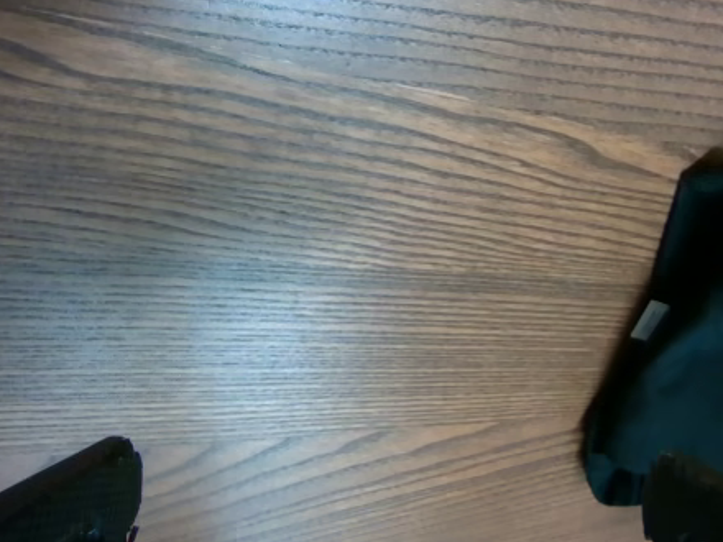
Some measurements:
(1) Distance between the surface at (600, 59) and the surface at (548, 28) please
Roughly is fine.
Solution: 3 centimetres.
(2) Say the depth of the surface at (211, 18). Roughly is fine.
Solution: 16 centimetres.
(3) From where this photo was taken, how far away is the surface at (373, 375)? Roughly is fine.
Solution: 25 centimetres.
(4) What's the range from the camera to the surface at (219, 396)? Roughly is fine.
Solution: 23 centimetres.
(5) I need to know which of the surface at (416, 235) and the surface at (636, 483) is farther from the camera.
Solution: The surface at (636, 483).
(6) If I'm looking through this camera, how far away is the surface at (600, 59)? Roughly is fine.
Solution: 20 centimetres.
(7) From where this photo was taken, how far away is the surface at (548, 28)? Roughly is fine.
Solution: 19 centimetres.
